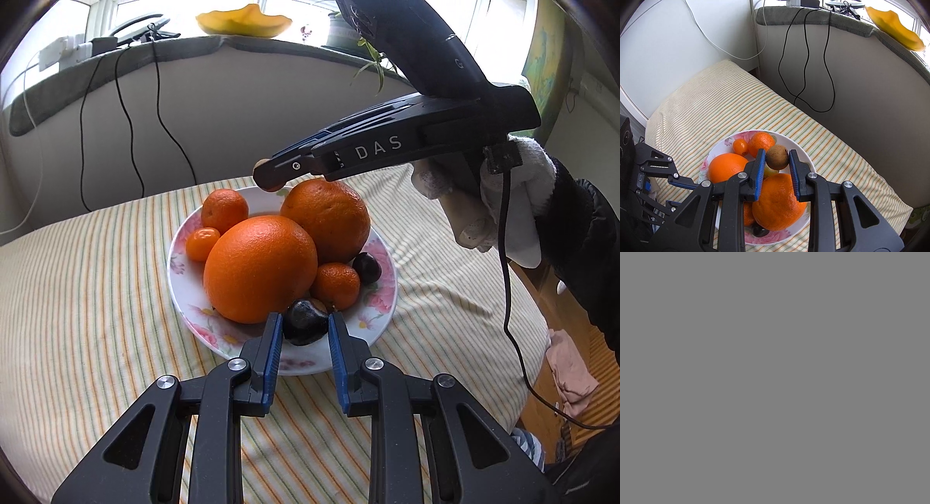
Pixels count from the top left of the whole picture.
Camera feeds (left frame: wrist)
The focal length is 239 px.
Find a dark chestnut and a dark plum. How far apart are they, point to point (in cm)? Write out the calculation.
Dark chestnut: at (306, 320), depth: about 12.2 cm
Dark plum: at (366, 268), depth: about 18.0 cm
Gap across the image: about 5.3 cm
Depth gap = 18.0 - 12.2 = 5.8 cm
Straight-line distance = sqrt(gap across the image^2 + depth gap^2) = sqrt(5.3^2 + 5.8^2) = 7.9 cm
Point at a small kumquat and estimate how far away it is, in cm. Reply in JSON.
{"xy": [201, 243], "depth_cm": 16.0}
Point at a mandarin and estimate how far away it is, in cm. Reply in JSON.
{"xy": [225, 207], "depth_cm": 17.1}
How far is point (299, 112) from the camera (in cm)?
41.8
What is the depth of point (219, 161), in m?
0.426
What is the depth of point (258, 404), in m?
0.065
